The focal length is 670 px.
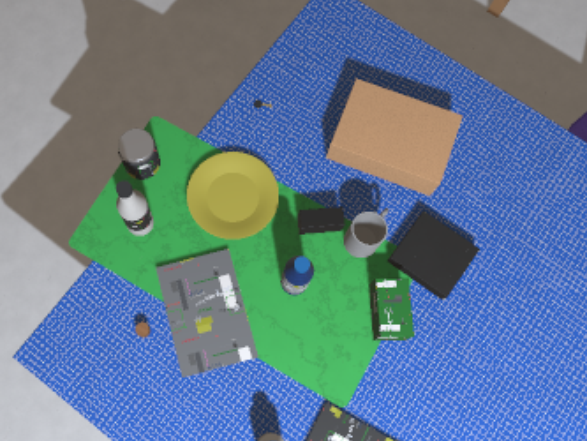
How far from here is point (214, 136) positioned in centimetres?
150.8

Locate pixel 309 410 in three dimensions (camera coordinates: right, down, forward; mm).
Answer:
(30, 383, 1358)

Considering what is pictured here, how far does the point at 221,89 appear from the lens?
7.578 feet

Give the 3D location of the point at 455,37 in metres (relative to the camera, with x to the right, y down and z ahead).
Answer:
(0.568, -0.646, 2.441)

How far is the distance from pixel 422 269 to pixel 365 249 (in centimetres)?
13.1

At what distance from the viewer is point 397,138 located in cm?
145.5

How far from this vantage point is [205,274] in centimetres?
140.3

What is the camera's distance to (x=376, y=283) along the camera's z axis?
1.369 meters

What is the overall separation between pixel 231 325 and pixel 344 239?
1.000ft

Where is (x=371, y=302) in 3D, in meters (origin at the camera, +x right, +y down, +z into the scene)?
(0.159, 0.172, 1.421)

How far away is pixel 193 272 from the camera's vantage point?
140.1 centimetres

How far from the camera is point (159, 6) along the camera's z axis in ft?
7.819

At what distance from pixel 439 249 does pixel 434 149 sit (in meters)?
0.213

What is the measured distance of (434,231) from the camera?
1.449 meters

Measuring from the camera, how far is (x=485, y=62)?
95.35 inches
